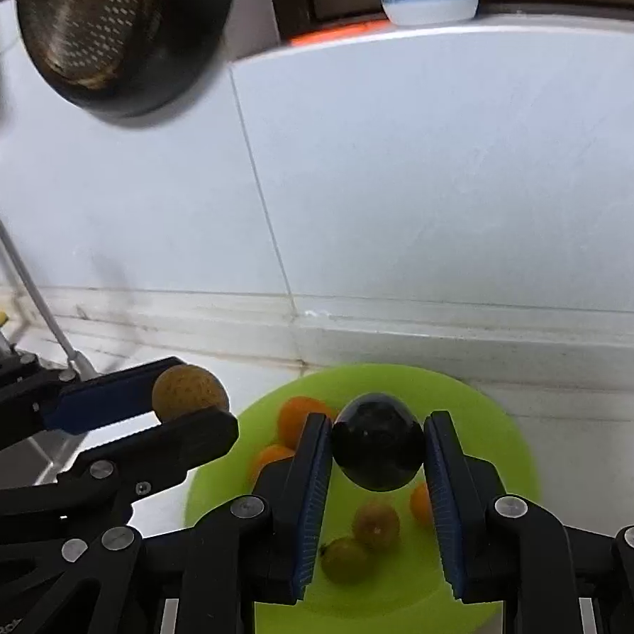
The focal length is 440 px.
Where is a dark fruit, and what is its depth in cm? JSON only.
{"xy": [376, 435], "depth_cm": 10.9}
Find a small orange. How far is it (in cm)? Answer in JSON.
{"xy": [290, 413], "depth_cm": 27.5}
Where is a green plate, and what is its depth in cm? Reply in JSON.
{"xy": [400, 618], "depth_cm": 18.2}
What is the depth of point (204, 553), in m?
0.061
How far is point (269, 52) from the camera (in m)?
0.235
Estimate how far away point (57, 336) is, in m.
0.333
